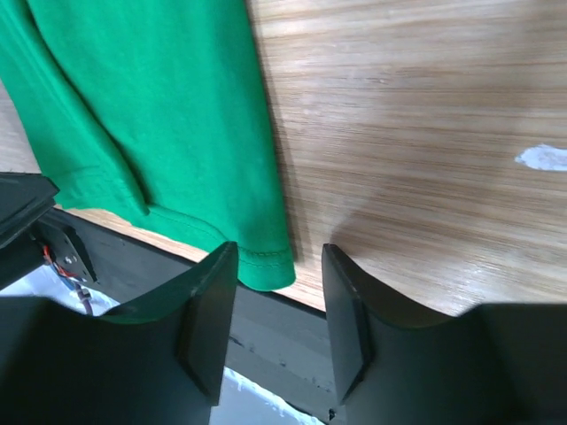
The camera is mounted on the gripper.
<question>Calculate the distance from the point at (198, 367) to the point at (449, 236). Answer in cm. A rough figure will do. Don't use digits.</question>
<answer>nine centimetres</answer>
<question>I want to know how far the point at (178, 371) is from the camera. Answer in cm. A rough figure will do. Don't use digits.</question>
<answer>seven centimetres</answer>
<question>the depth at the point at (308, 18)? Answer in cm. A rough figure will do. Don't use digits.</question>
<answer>ten centimetres</answer>
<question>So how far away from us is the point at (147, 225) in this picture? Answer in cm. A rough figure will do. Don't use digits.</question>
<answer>twenty-two centimetres</answer>
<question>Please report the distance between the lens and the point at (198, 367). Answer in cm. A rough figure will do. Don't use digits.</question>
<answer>eight centimetres</answer>
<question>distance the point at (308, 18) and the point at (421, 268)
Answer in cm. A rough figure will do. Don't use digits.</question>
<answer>nine centimetres</answer>
